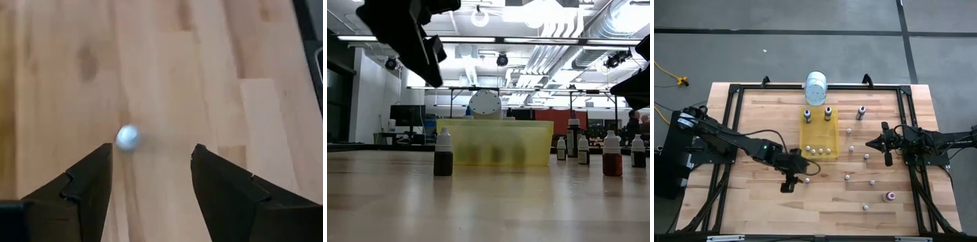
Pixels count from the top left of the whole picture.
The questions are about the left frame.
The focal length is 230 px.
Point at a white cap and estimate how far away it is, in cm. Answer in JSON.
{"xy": [127, 137], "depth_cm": 17.9}
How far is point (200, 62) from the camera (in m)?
0.258
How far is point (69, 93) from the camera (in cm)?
22.2
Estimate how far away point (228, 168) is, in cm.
7.8
